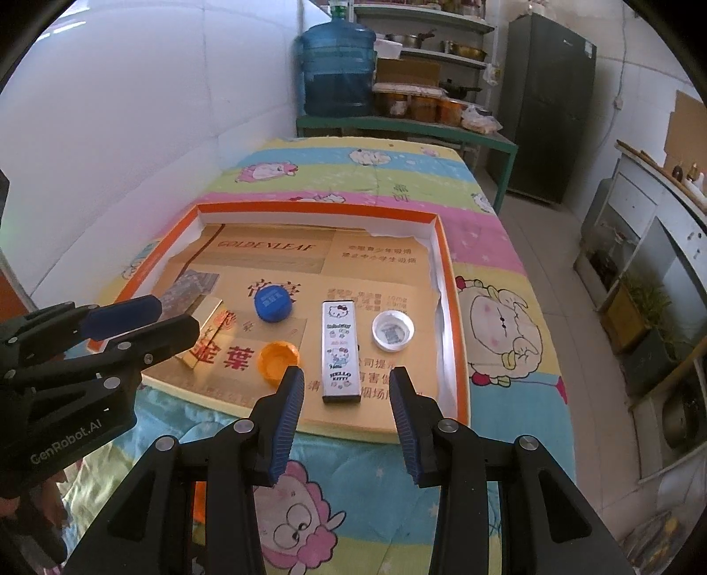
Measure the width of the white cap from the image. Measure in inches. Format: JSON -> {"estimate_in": 1.2}
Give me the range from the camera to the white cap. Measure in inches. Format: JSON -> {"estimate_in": 7.8}
